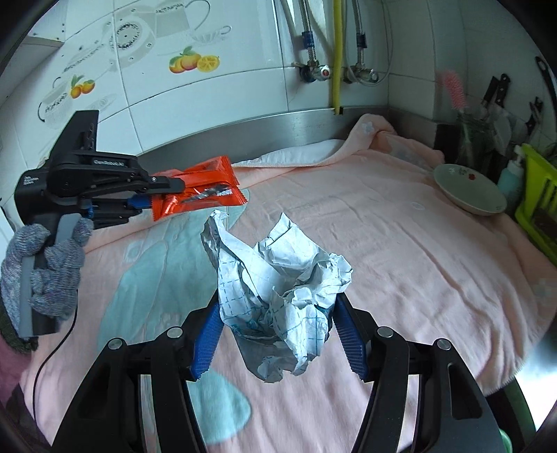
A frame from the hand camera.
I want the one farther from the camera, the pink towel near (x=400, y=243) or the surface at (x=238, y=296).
The pink towel near (x=400, y=243), by depth.

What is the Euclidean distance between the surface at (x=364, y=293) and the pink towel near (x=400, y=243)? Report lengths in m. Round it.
roughly 0.10 metres

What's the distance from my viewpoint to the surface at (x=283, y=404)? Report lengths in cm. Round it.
Maybe 14 centimetres.

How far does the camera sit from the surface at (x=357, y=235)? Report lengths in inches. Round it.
It's roughly 11 inches from the lens.

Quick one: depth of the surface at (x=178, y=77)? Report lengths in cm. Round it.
The camera is 29 centimetres from the surface at (x=178, y=77).

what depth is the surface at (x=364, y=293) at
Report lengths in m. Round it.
About 0.21 metres.

